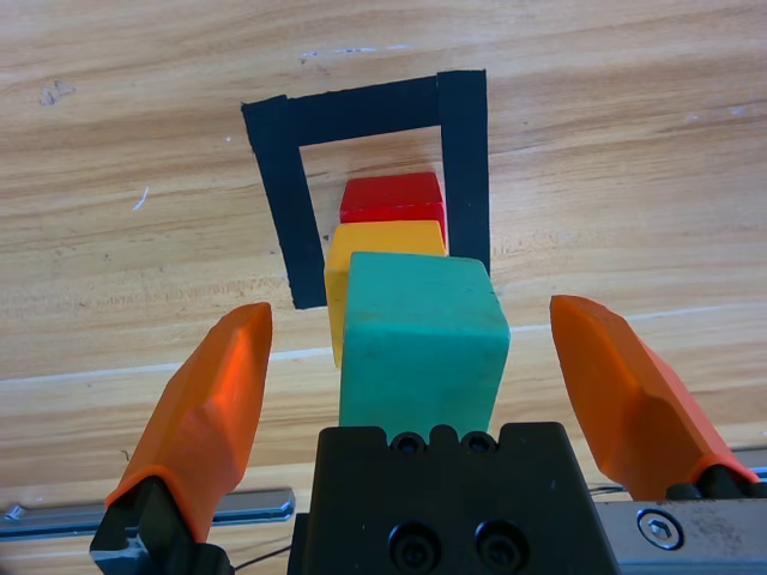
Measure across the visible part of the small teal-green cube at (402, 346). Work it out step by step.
Actual size ≈ 3.8 cm
Opposite edges: (344, 343), (507, 354)
Apparent size = √((507 - 344)² + (354 - 343)²) = 163 px
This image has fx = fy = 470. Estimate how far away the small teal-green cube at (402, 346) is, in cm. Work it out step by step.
Distance from the camera = focal length · actual size / apparent size = 470 · 3.8 / 163 = 11.0 cm
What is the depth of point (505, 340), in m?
0.110
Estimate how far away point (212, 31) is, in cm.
18.4
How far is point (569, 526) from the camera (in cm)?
6.3
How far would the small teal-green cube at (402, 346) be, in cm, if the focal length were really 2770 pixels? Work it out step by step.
Distance from the camera = focal length · actual size / apparent size = 2770 · 3.8 / 163 = 64.6 cm
